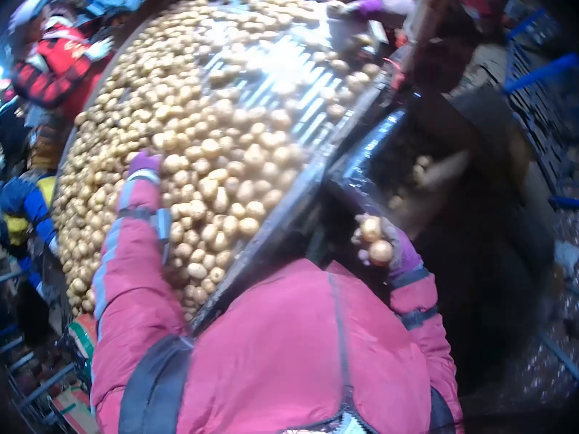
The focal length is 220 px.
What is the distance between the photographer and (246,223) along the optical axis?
52.3cm

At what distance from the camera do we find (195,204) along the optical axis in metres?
0.51

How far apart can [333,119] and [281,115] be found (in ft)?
0.42

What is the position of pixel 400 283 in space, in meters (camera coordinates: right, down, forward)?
(0.210, 0.125, 0.371)

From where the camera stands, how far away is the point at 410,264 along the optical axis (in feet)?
1.20

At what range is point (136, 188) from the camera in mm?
368

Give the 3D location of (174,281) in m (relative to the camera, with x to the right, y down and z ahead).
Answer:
(-0.314, 0.178, 0.536)

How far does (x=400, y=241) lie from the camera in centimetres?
37.6

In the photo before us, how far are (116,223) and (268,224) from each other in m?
0.33

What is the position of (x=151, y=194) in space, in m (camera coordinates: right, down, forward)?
(-0.279, -0.047, 0.389)

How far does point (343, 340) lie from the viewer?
0.650ft

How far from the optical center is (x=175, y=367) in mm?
163

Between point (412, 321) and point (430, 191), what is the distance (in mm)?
443

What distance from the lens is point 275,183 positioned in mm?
526

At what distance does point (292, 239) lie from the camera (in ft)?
4.40
